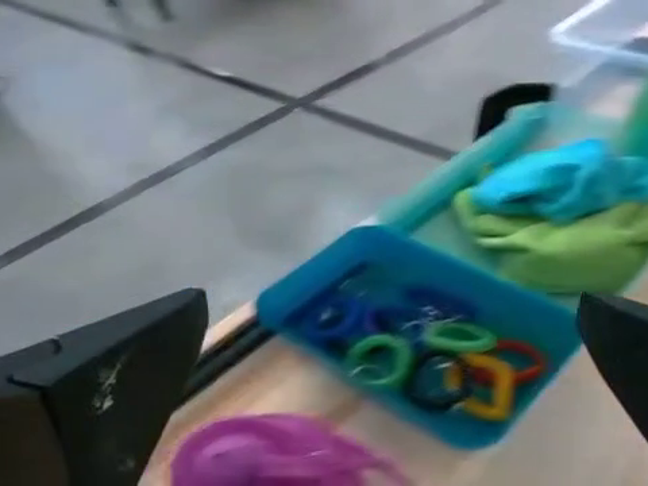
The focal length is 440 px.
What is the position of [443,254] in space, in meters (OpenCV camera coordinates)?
(0.102, 0.010, 0.366)

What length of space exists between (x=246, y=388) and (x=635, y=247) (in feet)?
1.232

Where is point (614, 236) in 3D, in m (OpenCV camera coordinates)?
(0.256, -0.005, 0.369)

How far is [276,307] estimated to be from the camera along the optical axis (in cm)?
38.2

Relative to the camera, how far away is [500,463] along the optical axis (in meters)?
0.330

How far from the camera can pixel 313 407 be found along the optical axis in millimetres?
378

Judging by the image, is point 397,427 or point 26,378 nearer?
point 26,378

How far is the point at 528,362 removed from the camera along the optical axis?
1.135ft

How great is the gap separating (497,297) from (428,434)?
0.124m

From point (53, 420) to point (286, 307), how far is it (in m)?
0.327

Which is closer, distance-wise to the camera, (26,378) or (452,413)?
(26,378)

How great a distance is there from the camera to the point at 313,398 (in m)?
0.382

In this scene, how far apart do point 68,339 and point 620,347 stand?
0.107 meters

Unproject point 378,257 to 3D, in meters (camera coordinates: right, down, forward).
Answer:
(0.052, 0.014, 0.414)

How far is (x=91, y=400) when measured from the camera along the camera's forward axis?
0.228 feet

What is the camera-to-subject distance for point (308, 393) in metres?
0.387

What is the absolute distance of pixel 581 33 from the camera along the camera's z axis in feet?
1.529

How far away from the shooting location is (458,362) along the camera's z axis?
1.123 ft

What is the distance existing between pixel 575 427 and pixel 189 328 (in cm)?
35.8

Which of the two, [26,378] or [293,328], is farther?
[293,328]

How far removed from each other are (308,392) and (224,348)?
90 millimetres
